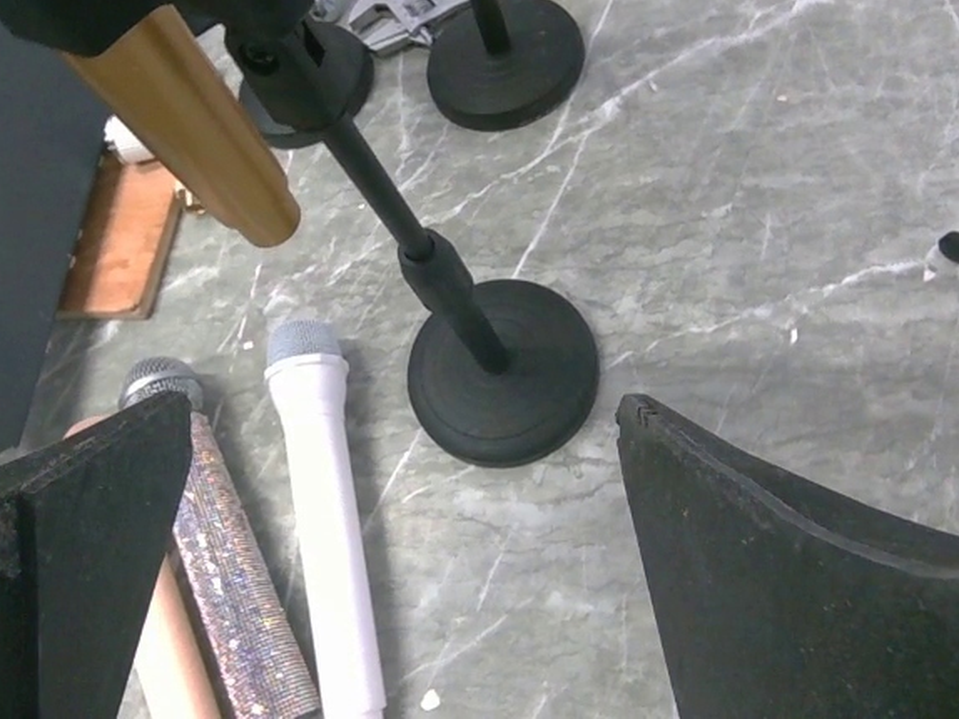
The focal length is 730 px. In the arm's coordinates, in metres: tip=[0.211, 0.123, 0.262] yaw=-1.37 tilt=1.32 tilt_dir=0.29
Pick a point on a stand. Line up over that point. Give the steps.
Stand: pixel (510, 49)
Spot straight below the gripper: (582, 552)
Error right in the picture ≈ -0.017 m
Error up in the picture ≈ 0.324 m
Picture right, in the arm's axes = (cos(yaw), sin(yaw)) = (cos(-1.37), sin(-1.37)) = (0.199, -0.980)
Picture up, in the arm's axes = (-sin(yaw), cos(yaw)) = (0.980, 0.199)
Move = error right × picture right + error up × picture up = -0.017 × (0.199, -0.980) + 0.324 × (0.980, 0.199) = (0.314, 0.081) m
Goal = tip + move = (0.211, 0.123) + (0.314, 0.081) = (0.525, 0.204) m
Length of the move = √(0.314² + 0.081²) = 0.324 m
Lined up to begin with (within 0.02 m)? 0.324 ≥ 0.02, so no
